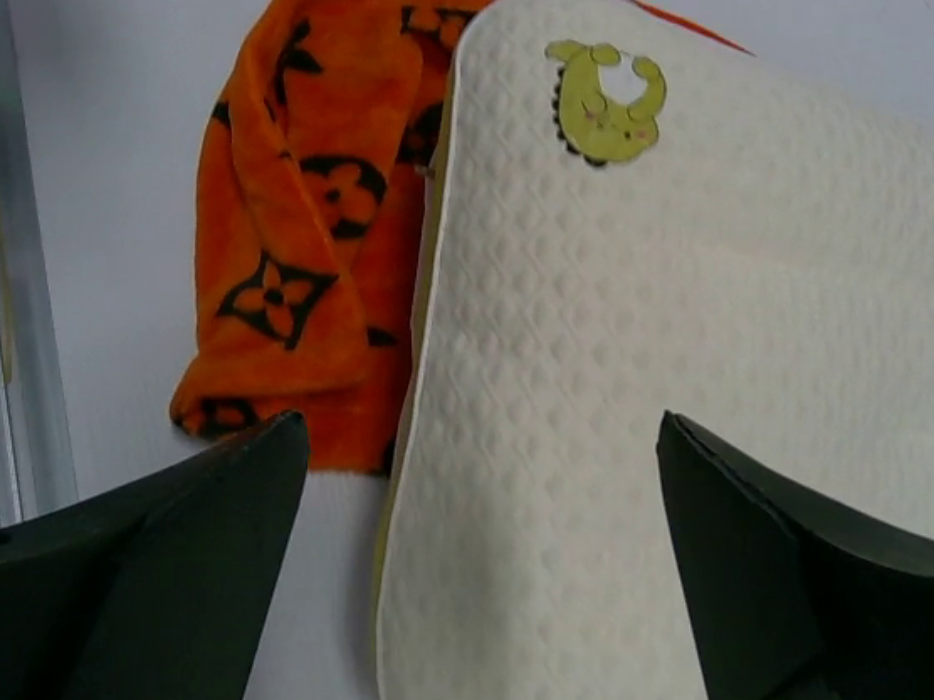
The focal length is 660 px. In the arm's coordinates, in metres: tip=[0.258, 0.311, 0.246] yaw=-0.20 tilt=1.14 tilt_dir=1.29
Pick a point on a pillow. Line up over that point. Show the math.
Pillow: at (674, 227)
Spot straight below the gripper: (441, 466)
Gap right in the picture: about 0.090 m
Gap up in the picture: about 0.098 m
Picture right, in the arm's axes = (cos(yaw), sin(yaw)) = (cos(-0.20), sin(-0.20)) = (0.980, -0.199)
Picture up, in the arm's axes = (-sin(yaw), cos(yaw)) = (0.199, 0.980)
Move = gap right * picture right + gap up * picture up = 0.090 * (0.980, -0.199) + 0.098 * (0.199, 0.980) = (0.108, 0.078) m
Goal = tip + move = (0.258, 0.311) + (0.108, 0.078) = (0.366, 0.389) m
Distance to move = sqrt(0.108^2 + 0.078^2) = 0.133 m
Lined up already (within 0.02 m)? 0.133 >= 0.02, so no
